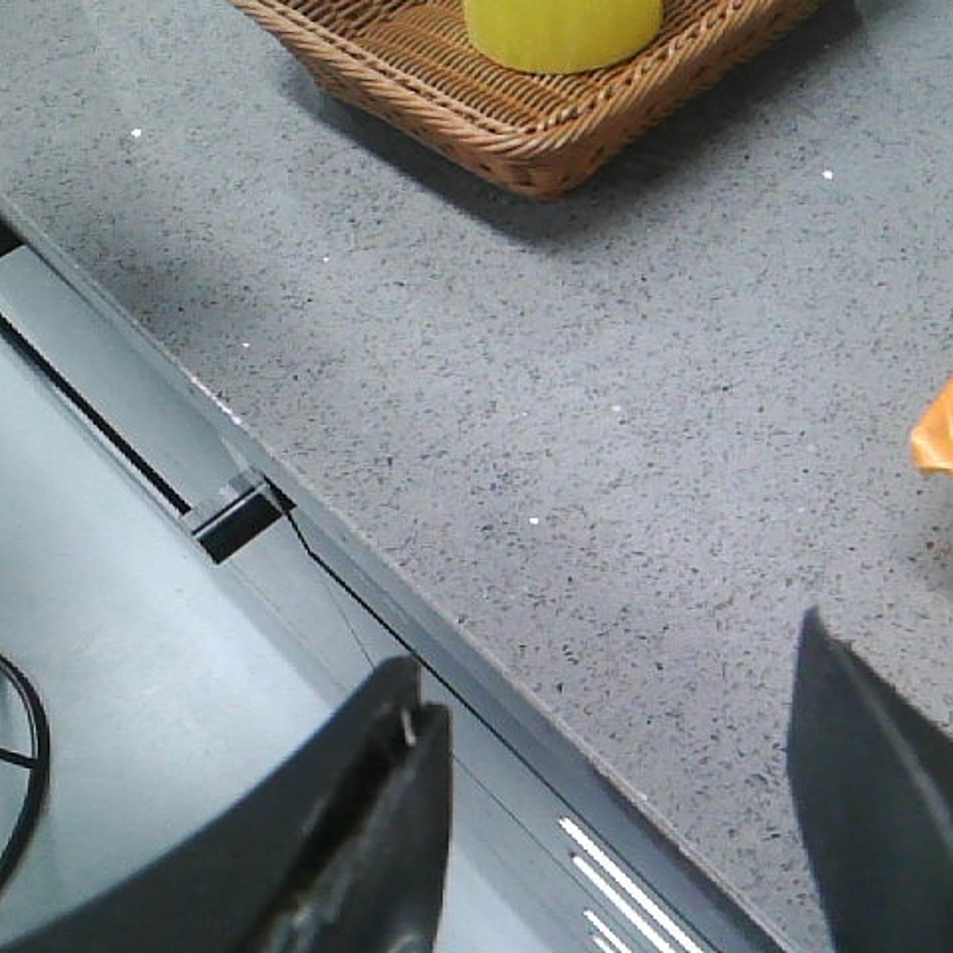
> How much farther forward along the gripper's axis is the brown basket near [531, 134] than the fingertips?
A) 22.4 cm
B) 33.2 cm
B
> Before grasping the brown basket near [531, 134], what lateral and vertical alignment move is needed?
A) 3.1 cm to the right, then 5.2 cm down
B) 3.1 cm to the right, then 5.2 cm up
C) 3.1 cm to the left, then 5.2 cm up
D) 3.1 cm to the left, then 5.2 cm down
C
